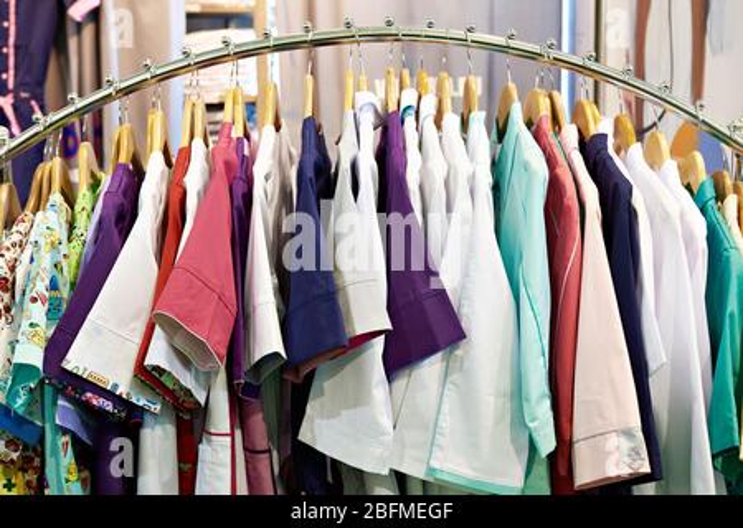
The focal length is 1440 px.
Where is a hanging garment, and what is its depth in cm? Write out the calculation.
Pixel: (527, 278)
Edge pixels: (517, 103), (544, 489)
Span in the image = √((544 − 517)² + (489 − 103)²) = 387 px
Actual span ≈ 61.2 cm
Distance from the camera = focal length × actual span ÷ span in the image = 1440 × 61.2 ÷ 387 = 227.7 cm
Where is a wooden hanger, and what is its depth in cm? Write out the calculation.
Pixel: (469, 91)
Edge pixels: (466, 131), (469, 28)
Span in the image = √((469 − 466)² + (131 − 28)²) = 103 px
Actual span ≈ 18.1 cm
Distance from the camera = focal length × actual span ÷ span in the image = 1440 × 18.1 ÷ 103 = 253.0 cm
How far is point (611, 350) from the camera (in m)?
2.230
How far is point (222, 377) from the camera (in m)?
2.240
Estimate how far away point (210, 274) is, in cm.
220.8
